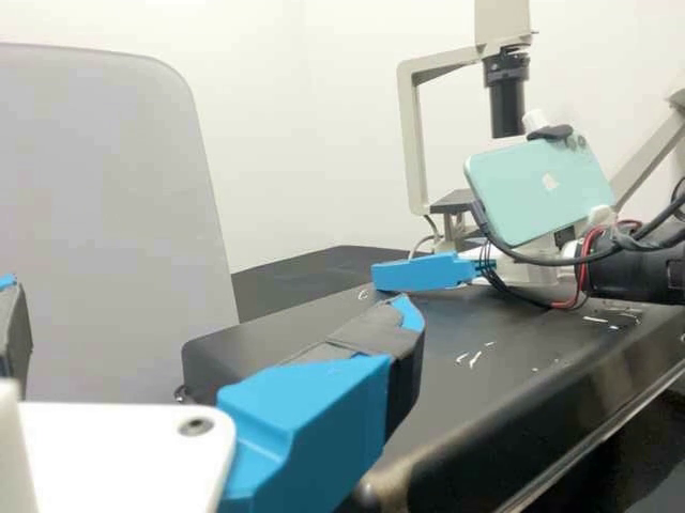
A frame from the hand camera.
**Question:** Which is closer to the camera if you compare the spot at x=120, y=362 and the spot at x=253, y=168?
**Answer:** spot at x=120, y=362

**Question:** distance camera the spot at x=637, y=397
(Unit: centimetres) Leave out the unit.
**Answer:** 29

**Question:** If you measured straight from the spot at x=523, y=34 to the spot at x=440, y=420 with a ruler, what would you get? (Unit: centimetres) Leave out the unit.
**Answer:** 53

**Question:** What distance is the spot at x=440, y=420 from the camera at? (Unit: centimetres) Leave out the unit.
**Answer:** 22

**Question:** Quick check: how far is the spot at x=511, y=43 from the spot at x=120, y=362? (Unit: centimetres) Leave out the unit.
**Answer:** 56

**Question:** Based on this photo, what's the distance between the spot at x=637, y=397 and the spot at x=253, y=168? (Unit: centimetres) Leave out the unit.
**Answer:** 104

